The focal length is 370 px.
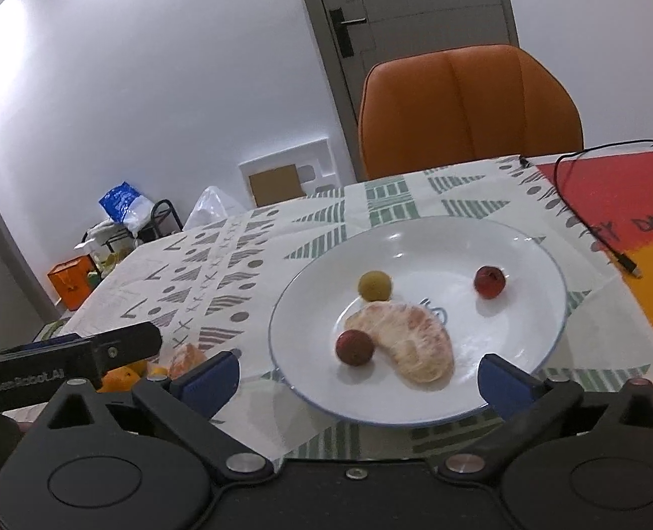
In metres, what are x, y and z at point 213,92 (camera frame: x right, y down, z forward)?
(-0.550, -0.815, 1.589)

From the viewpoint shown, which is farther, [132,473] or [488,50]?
[488,50]

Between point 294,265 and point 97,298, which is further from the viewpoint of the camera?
point 97,298

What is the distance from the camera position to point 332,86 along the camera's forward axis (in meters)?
1.53

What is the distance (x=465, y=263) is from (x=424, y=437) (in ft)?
0.50

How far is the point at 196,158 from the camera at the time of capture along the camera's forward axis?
5.829 feet

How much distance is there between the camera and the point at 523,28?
3.897 ft

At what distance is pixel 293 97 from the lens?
1.58 metres

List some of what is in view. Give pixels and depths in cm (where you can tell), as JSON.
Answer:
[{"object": "yellow-green round fruit", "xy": [375, 285], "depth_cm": 28.9}, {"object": "black cable", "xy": [628, 262]}, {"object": "peeled pomelo segment", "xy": [409, 339], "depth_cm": 23.7}, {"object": "white plate", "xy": [536, 256], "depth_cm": 23.8}]

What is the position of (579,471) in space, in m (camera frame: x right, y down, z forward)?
(0.041, 0.035, 0.045)

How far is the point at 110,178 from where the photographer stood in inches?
73.49

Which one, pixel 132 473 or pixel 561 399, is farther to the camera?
pixel 561 399

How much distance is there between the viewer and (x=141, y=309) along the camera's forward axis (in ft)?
1.39

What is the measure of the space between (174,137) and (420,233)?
176.2 centimetres

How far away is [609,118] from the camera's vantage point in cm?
83.4

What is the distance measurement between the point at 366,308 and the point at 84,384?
0.22m

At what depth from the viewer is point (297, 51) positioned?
4.790ft

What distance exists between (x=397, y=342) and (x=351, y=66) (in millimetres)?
1539
